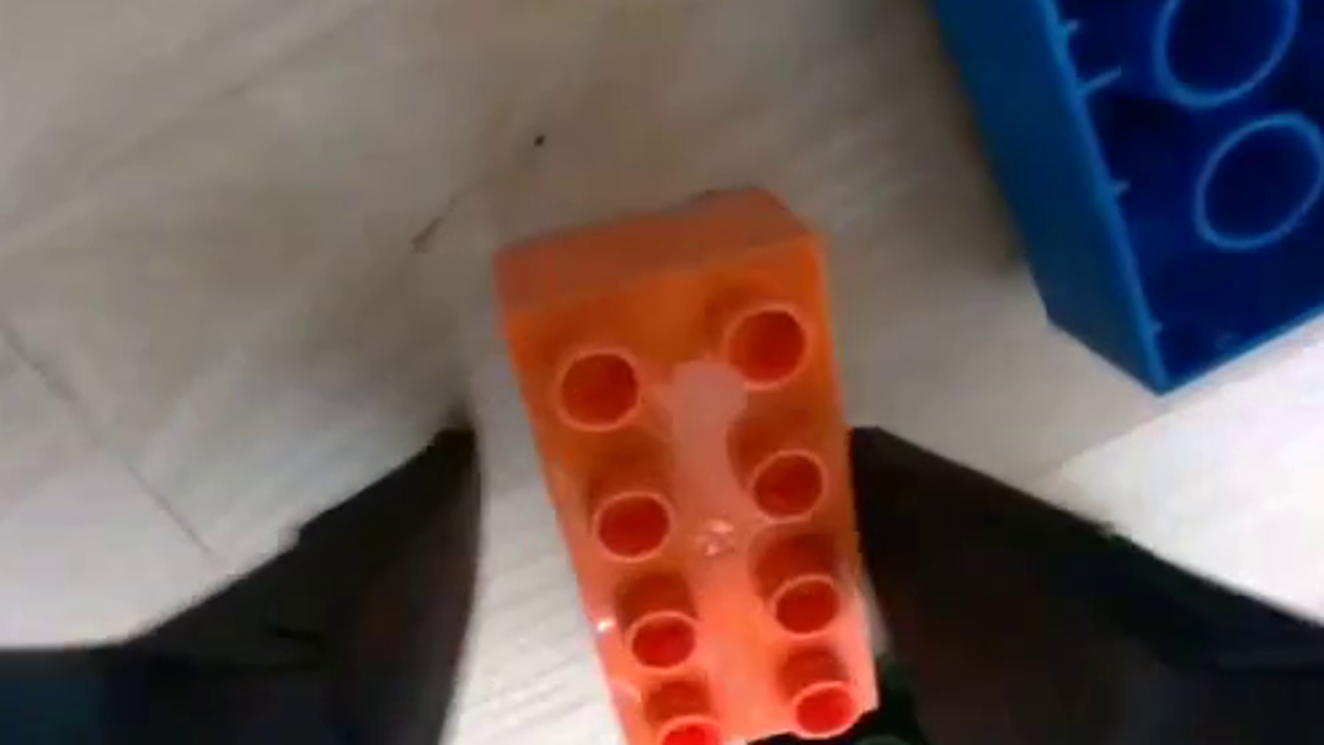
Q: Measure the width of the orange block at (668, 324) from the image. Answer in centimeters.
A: 2.8 centimetres.
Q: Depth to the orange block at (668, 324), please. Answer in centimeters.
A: 7.8 centimetres.
